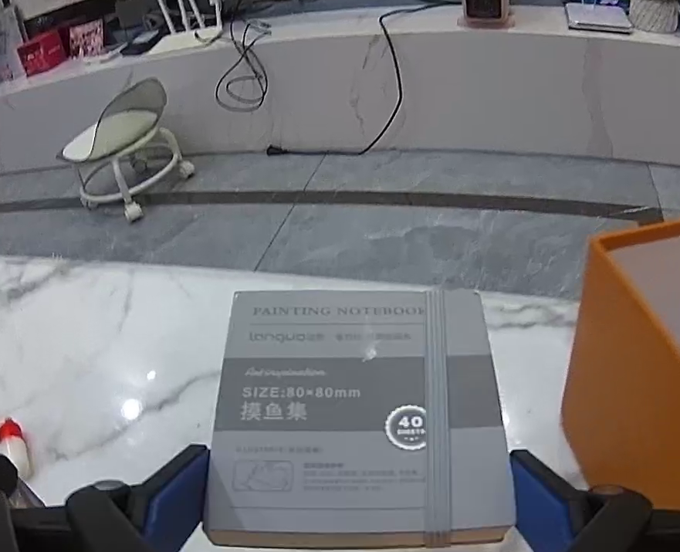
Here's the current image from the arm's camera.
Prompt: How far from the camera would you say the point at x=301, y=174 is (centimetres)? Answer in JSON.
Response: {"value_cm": 140.3}

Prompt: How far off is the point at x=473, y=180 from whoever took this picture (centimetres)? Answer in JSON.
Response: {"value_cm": 126.0}

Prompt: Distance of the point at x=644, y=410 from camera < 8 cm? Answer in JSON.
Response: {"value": false}

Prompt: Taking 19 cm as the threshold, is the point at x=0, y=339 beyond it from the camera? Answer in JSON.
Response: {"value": true}

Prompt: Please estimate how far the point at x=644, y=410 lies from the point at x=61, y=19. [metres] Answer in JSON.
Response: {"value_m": 2.135}

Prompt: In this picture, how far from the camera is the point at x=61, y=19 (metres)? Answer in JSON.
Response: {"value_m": 1.742}

